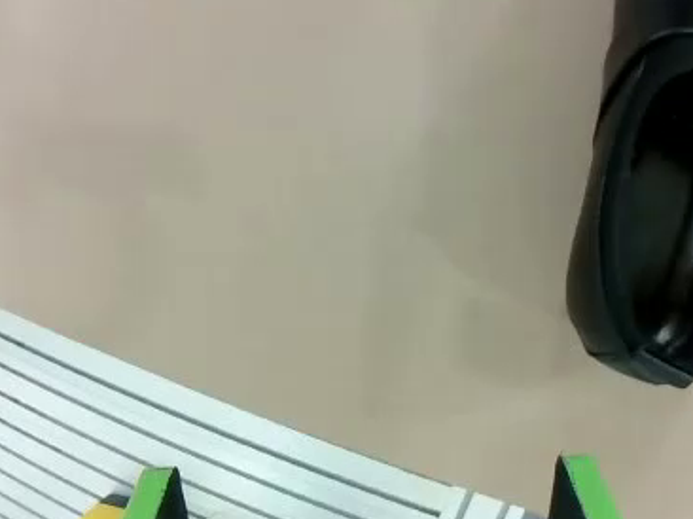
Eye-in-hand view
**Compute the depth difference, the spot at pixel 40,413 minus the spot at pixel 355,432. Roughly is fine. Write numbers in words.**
two hundred twenty-five millimetres

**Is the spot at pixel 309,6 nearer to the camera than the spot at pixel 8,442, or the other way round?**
the spot at pixel 309,6

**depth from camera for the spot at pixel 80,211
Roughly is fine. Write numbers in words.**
three hundred seventy-seven millimetres

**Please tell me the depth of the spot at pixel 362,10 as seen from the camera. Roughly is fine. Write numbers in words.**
three hundred seventeen millimetres

